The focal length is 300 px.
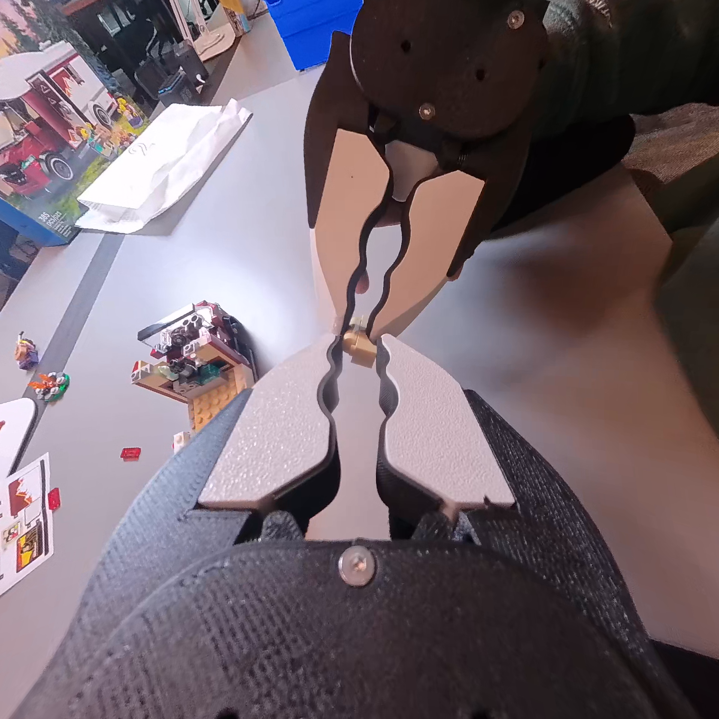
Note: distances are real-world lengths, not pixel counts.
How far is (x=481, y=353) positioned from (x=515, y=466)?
148 mm

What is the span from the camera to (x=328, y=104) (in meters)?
0.122

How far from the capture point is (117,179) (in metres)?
0.431

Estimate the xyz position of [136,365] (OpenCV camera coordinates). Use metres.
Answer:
(-0.159, 0.004, 0.215)

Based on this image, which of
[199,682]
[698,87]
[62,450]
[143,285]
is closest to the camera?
[199,682]

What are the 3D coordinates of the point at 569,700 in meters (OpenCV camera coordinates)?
(0.026, 0.042, 0.038)

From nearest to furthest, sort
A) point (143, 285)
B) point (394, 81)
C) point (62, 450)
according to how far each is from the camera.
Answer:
1. point (394, 81)
2. point (62, 450)
3. point (143, 285)

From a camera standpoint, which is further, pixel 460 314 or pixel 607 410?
pixel 460 314

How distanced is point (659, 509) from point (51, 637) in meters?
0.380

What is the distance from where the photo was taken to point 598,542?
57 mm

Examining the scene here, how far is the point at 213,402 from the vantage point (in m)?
0.228

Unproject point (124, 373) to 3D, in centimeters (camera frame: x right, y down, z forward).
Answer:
(-23.4, 1.4, 30.1)

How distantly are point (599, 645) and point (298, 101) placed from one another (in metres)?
0.611

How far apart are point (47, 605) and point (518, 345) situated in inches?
14.94

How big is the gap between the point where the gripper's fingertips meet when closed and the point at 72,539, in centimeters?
28.3

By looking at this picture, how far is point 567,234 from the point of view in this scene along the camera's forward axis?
228mm

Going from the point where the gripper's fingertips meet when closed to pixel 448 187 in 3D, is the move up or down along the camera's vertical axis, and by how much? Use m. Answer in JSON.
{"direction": "up", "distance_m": 0.064}

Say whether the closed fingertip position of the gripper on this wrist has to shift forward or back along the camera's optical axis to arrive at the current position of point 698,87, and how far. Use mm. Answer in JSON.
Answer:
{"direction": "forward", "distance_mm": 67}

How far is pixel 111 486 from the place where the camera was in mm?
246

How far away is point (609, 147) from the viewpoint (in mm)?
234

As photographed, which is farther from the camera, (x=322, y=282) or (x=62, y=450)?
(x=62, y=450)

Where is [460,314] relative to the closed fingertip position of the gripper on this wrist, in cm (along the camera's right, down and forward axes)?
(7.6, -2.5, 8.1)

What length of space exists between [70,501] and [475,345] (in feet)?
1.144

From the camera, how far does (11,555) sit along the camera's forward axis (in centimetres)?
24.3

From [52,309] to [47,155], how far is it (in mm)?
228

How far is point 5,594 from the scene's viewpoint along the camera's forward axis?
22.9 centimetres

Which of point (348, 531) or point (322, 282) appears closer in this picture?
point (322, 282)
